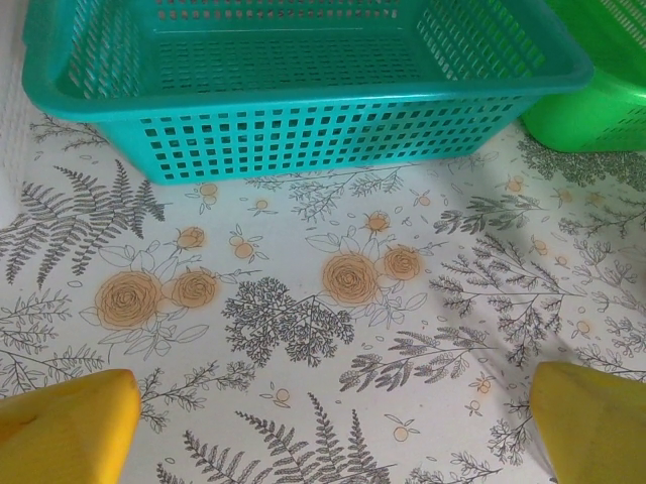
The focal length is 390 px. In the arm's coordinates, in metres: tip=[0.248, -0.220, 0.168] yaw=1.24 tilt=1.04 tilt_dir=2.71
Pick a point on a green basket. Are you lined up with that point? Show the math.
Green basket: pixel (600, 118)
Spot straight below the gripper: (290, 450)
Gap right in the image ≈ 0.236 m
Gap up in the image ≈ 0.234 m
Image right, in the arm's axes = (cos(yaw), sin(yaw)) = (cos(1.24), sin(1.24)) = (0.325, 0.946)
Image up, in the arm's axes = (-sin(yaw), cos(yaw)) = (-0.946, 0.325)
Move = gap right * image right + gap up * image up = 0.236 * (0.325, 0.946) + 0.234 * (-0.946, 0.325) = (-0.145, 0.299) m
New position = tip + move = (0.248, -0.220) + (-0.145, 0.299) = (0.103, 0.079) m
Length of the move = sqrt((-0.145)^2 + 0.299^2) = 0.332 m
Lined up (within 0.02 m)? 0.332 >= 0.02, so no
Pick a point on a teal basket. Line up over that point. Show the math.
Teal basket: pixel (402, 101)
Spot straight below the gripper: (290, 450)
Gap right in the image ≈ 0.049 m
Gap up in the image ≈ 0.171 m
Image right, in the arm's axes = (cos(yaw), sin(yaw)) = (cos(1.24), sin(1.24)) = (0.325, 0.946)
Image up, in the arm's axes = (-sin(yaw), cos(yaw)) = (-0.946, 0.325)
Move = gap right * image right + gap up * image up = 0.049 * (0.325, 0.946) + 0.171 * (-0.946, 0.325) = (-0.146, 0.102) m
New position = tip + move = (0.248, -0.220) + (-0.146, 0.102) = (0.102, -0.118) m
Length of the move = sqrt((-0.146)^2 + 0.102^2) = 0.178 m
Lined up to begin with (within 0.02 m)? 0.178 >= 0.02, so no
